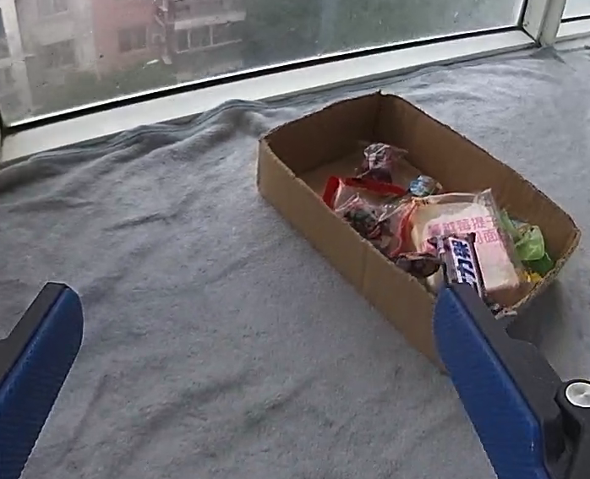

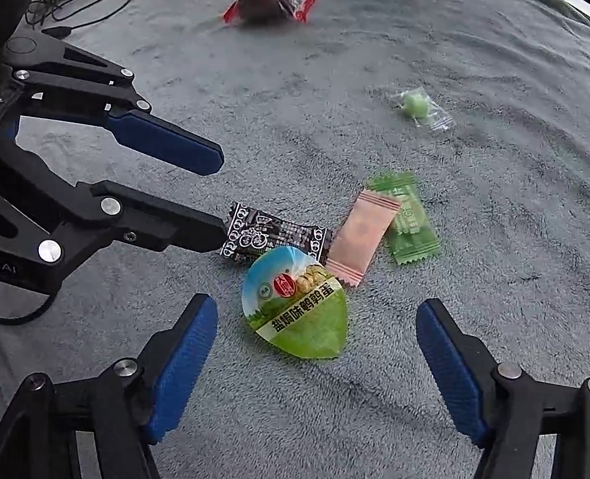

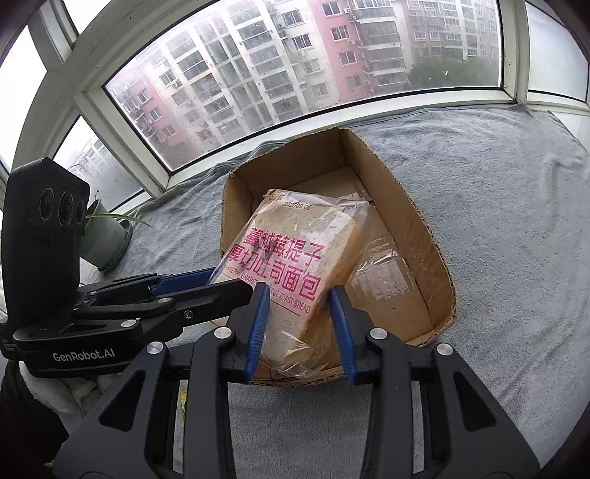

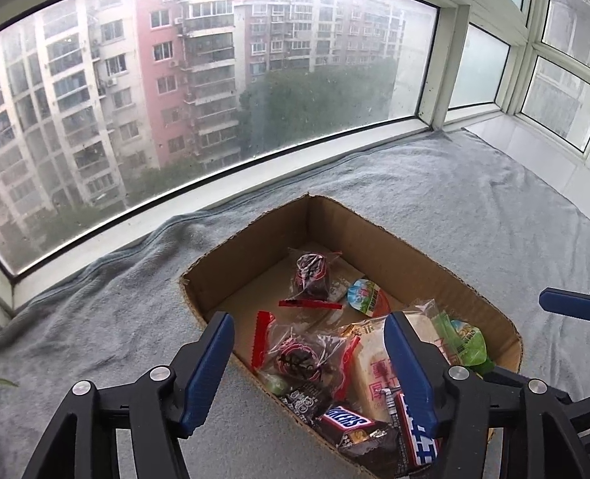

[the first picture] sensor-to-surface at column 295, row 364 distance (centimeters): 36.3
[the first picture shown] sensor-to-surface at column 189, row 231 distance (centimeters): 44.4
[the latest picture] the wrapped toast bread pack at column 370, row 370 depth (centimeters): 18.7
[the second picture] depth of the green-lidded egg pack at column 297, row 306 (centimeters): 13.3
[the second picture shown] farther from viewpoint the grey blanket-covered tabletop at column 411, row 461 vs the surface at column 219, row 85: surface at column 219, row 85
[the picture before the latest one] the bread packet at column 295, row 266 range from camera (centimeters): 12.3
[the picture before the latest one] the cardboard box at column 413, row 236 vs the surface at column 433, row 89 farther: surface at column 433, row 89
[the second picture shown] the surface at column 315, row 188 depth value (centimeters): 17.4
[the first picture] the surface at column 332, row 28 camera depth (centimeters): 61.8
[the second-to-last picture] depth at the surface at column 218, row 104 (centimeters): 35.6
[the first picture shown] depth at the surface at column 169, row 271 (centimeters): 41.0
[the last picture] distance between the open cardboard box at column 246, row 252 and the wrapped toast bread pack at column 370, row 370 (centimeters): 15.1
